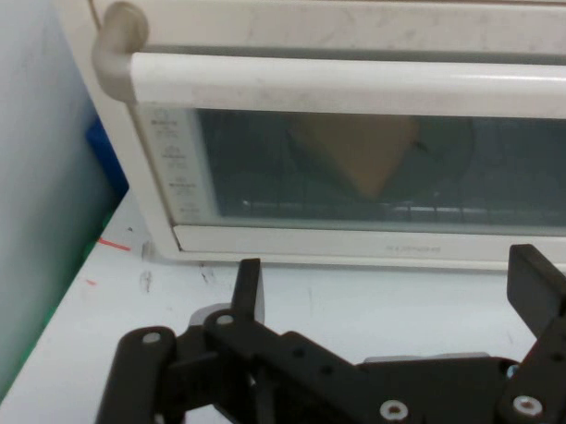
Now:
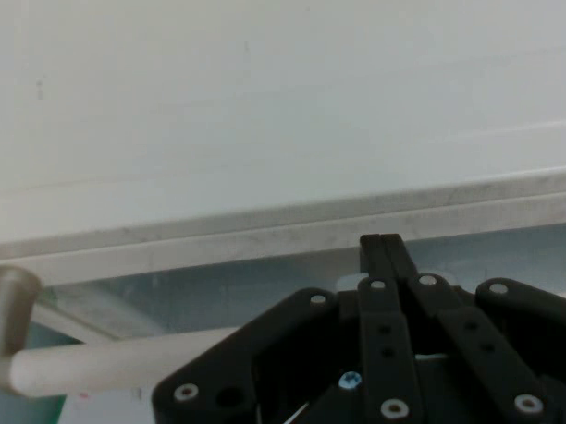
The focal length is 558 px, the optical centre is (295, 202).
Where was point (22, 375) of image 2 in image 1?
[138, 68]
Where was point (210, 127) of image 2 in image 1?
out of view
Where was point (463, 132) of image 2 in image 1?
out of view
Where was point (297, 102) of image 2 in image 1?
out of view
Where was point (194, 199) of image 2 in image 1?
out of view
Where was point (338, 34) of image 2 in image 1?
out of view
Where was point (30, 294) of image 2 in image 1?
[140, 35]
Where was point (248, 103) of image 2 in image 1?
out of view
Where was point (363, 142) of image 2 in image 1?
out of view
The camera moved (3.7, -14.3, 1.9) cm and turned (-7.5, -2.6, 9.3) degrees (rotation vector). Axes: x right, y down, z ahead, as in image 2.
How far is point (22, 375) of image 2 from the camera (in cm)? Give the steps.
Same point in image 1: (138, 68)
Lens distortion: small
Corrected for the turn = (138, 68) rotated by (7.5, 2.6, -9.3) degrees = (134, 17)
Parallax in y = 17 − 375 = -358 px
Pixels from centre = 17 − 202 = -185 px
Depth = (focal length × move down − pixels from centre × move ahead) ÷ parallax = (558 × (-14.3) − (-185) × 1.9) ÷ (-358) = (-7979.4 − (-351.5)) ÷ (-358) = -7627.9 ÷ (-358) = 21.3 cm
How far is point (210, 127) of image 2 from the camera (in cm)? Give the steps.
Same point in image 1: out of view, so can't triangulate
Depth by eye ≈ 23.1 cm
